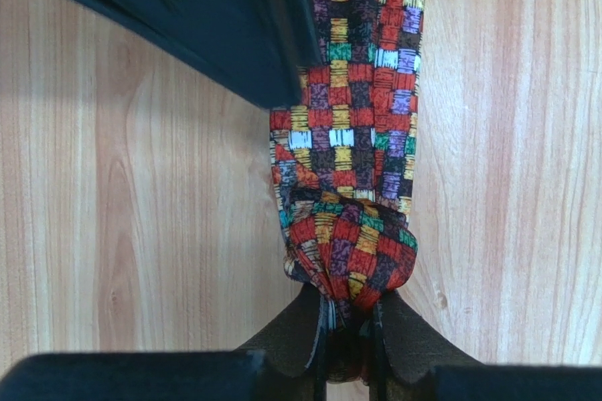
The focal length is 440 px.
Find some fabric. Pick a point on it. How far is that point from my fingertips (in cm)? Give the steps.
Where the fingertips would meet: pixel (353, 276), depth ≈ 14.9 cm
Fabric: pixel (341, 136), depth ≈ 12.9 cm
Forward = object depth − fingertip depth = 12.9 − 14.9 = -2.0 cm
Right of the fingertips ≈ -0.3 cm
Down from the fingertips ≈ -4.4 cm
Straight-line distance = √(forward² + right² + down²) = √((-2.0)² + (-0.3)² + (-4.4)²) = 4.8 cm
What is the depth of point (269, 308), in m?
0.160
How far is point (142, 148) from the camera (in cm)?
15.9
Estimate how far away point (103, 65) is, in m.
0.158
